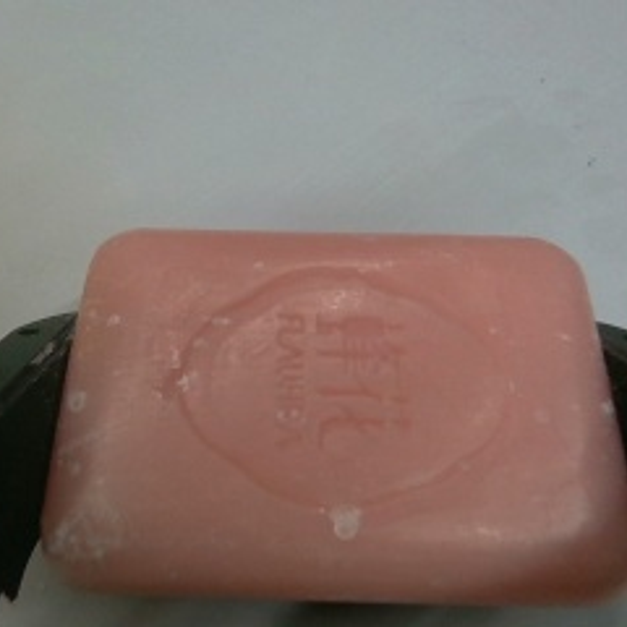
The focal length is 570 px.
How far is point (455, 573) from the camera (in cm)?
6.4
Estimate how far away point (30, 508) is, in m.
0.07
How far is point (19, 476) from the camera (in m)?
0.07
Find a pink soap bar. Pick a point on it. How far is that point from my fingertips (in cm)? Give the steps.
Where the fingertips would meet: pixel (312, 351), depth ~ 11.4 cm
Pink soap bar: pixel (338, 432), depth ~ 6.9 cm
Ahead = object depth - fingertip depth = 6.9 - 11.4 = -4.5 cm
Right of the fingertips ~ -0.1 cm
Down from the fingertips ~ 0.7 cm
Straight-line distance = sqrt(ahead**2 + right**2 + down**2) = sqrt((-4.5)**2 + (-0.1)**2 + 0.7**2) = 4.6 cm
